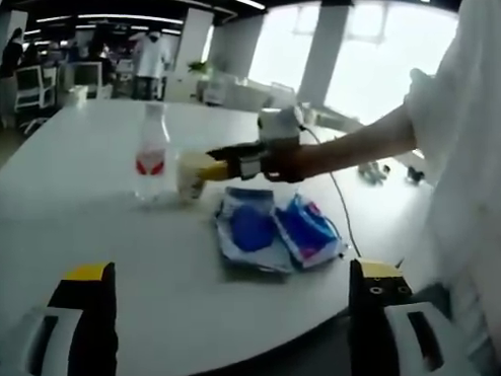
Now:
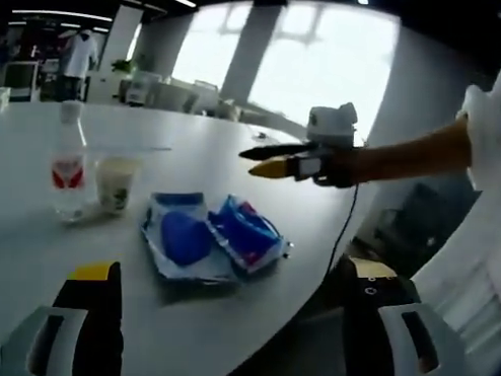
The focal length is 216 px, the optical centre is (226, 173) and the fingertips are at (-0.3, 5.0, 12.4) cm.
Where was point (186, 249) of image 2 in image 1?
[251, 238]
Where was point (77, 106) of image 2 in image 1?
[161, 106]
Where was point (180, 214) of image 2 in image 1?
[249, 207]
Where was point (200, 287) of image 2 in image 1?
[258, 272]
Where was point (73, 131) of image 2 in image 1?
[157, 127]
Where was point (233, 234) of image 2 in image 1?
[295, 230]
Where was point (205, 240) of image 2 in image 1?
[269, 232]
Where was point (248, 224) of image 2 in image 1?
[311, 222]
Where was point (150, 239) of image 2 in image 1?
[220, 226]
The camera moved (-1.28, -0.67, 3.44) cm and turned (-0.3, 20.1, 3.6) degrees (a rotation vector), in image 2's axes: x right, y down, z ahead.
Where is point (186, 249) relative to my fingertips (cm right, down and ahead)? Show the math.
Match in image 1: (251, 238)
Lens distortion: too large to triangulate
Depth ≈ 29.7 cm
Right of the camera ≈ -5.9 cm
Down from the camera ≈ 11.2 cm
From the fingertips = (right, down, depth) − fingertips = (-5.9, 11.2, 29.7) − (-0.3, 5.0, 12.4) = (-5.6, 6.2, 17.3) cm
If I closed now, would that point be between the fingertips? no
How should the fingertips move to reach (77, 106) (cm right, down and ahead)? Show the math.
Match in image 1: (161, 106)
Lens distortion: too large to triangulate
Depth ≈ 21.3 cm
Right of the camera ≈ -18.6 cm
Down from the camera ≈ -8.3 cm
From the fingertips = (right, down, depth) − fingertips = (-18.6, -8.3, 21.3) − (-0.3, 5.0, 12.4) = (-18.3, -13.3, 8.9) cm
If I closed now, would that point be between the fingertips? no
